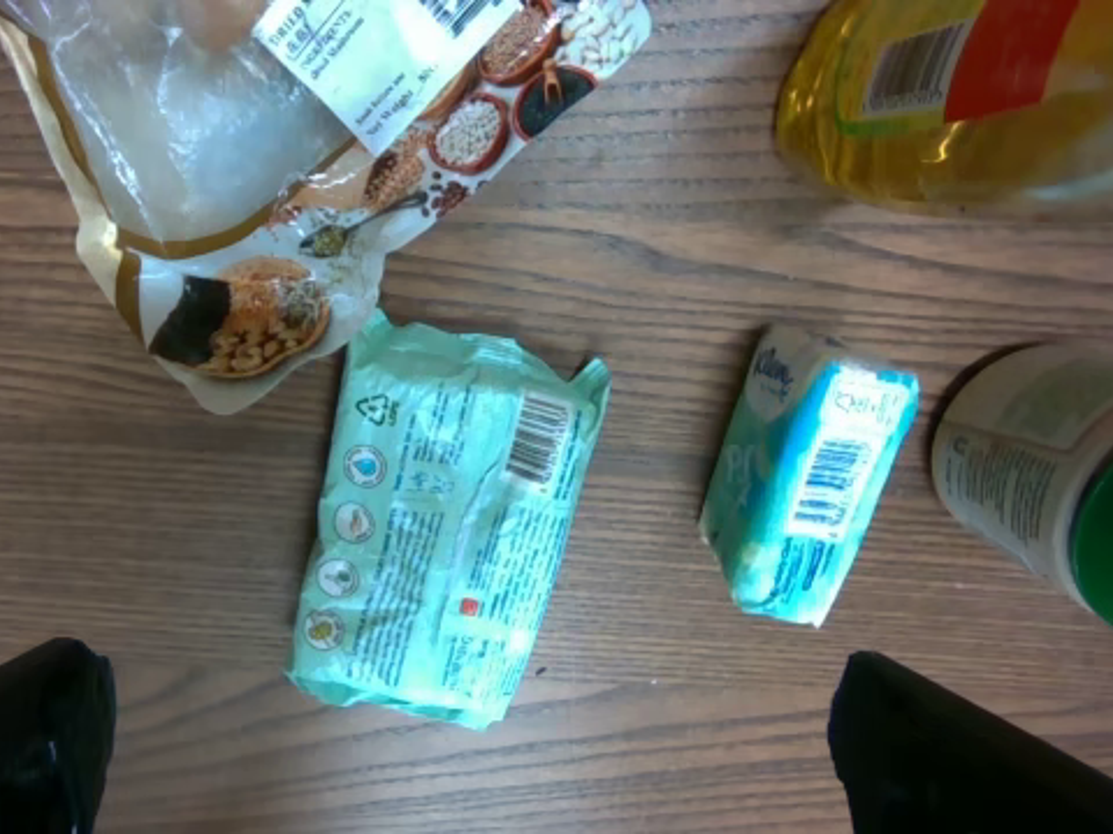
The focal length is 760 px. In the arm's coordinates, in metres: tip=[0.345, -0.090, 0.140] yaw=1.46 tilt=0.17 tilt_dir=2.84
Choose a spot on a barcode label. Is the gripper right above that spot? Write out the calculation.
Barcode label: at (543, 425)
Going straight down, the gripper lands at: (449, 411)
Gap right in the picture ~ 0.028 m
Gap up in the picture ~ -0.005 m
Picture right, in the arm's axes = (cos(yaw), sin(yaw)) = (cos(1.46), sin(1.46)) = (0.111, 0.994)
Picture up, in the arm's axes = (-sin(yaw), cos(yaw)) = (-0.994, 0.111)
Move = gap right * picture right + gap up * picture up = 0.028 * (0.111, 0.994) + (-0.005) * (-0.994, 0.111) = (0.008, 0.027) m
Target = tip + move = (0.345, -0.090) + (0.008, 0.027) = (0.353, -0.063) m
Length of the move = sqrt(0.008**2 + 0.027**2) = 0.028 m
Lined up (within 0.02 m)? 0.028 >= 0.02, so no
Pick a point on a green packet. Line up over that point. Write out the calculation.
Green packet: at (467, 429)
Going straight down, the gripper lands at: (449, 411)
Gap right in the picture ~ 0.006 m
Gap up in the picture ~ -0.005 m
Picture right, in the arm's axes = (cos(yaw), sin(yaw)) = (cos(1.46), sin(1.46)) = (0.111, 0.994)
Picture up, in the arm's axes = (-sin(yaw), cos(yaw)) = (-0.994, 0.111)
Move = gap right * picture right + gap up * picture up = 0.006 * (0.111, 0.994) + (-0.005) * (-0.994, 0.111) = (0.006, 0.005) m
Target = tip + move = (0.345, -0.090) + (0.006, 0.005) = (0.351, -0.085) m
Length of the move = sqrt(0.006**2 + 0.005**2) = 0.008 m
Lined up before moving (within 0.02 m)? 0.008 < 0.02, so yes
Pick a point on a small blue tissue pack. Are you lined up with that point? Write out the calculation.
Small blue tissue pack: at (826, 404)
Going straight down, the gripper lands at: (449, 411)
Gap right in the picture ~ 0.094 m
Gap up in the picture ~ 0.011 m
Picture right, in the arm's axes = (cos(yaw), sin(yaw)) = (cos(1.46), sin(1.46)) = (0.111, 0.994)
Picture up, in the arm's axes = (-sin(yaw), cos(yaw)) = (-0.994, 0.111)
Move = gap right * picture right + gap up * picture up = 0.094 * (0.111, 0.994) + 0.011 * (-0.994, 0.111) = (0.000, 0.095) m
Target = tip + move = (0.345, -0.090) + (0.000, 0.095) = (0.345, 0.005) m
Length of the move = sqrt(0.000**2 + 0.095**2) = 0.095 m
Lined up (within 0.02 m)? 0.095 >= 0.02, so no
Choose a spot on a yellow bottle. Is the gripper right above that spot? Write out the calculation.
Yellow bottle: at (970, 105)
Going straight down, the gripper lands at: (449, 411)
Gap right in the picture ~ 0.094 m
Gap up in the picture ~ 0.076 m
Picture right, in the arm's axes = (cos(yaw), sin(yaw)) = (cos(1.46), sin(1.46)) = (0.111, 0.994)
Picture up, in the arm's axes = (-sin(yaw), cos(yaw)) = (-0.994, 0.111)
Move = gap right * picture right + gap up * picture up = 0.094 * (0.111, 0.994) + 0.076 * (-0.994, 0.111) = (-0.065, 0.102) m
Target = tip + move = (0.345, -0.090) + (-0.065, 0.102) = (0.280, 0.012) m
Length of the move = sqrt((-0.065)**2 + 0.102**2) = 0.121 m
Lined up (within 0.02 m)? 0.121 >= 0.02, so no
